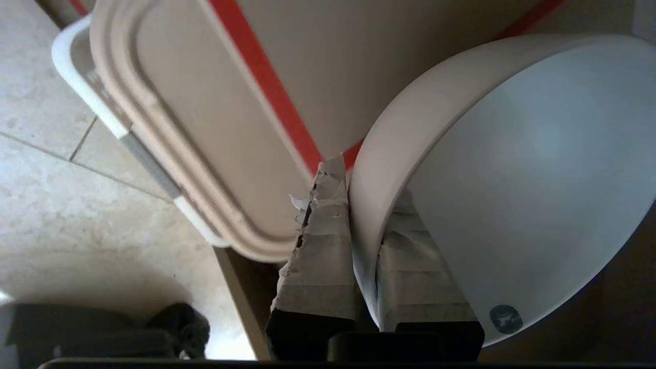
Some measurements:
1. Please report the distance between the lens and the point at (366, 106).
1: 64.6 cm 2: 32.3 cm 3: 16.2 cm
3
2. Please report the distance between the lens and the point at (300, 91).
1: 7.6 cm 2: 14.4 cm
2
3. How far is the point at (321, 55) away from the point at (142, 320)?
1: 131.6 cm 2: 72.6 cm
2
